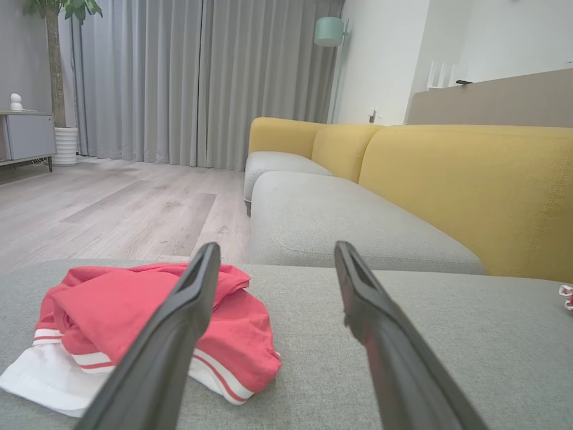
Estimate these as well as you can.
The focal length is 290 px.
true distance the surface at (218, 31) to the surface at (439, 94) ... 2.71 metres.
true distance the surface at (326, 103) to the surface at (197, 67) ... 1.57 metres.
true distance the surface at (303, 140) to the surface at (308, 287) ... 2.58 metres.
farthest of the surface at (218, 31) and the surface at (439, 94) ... The surface at (218, 31).
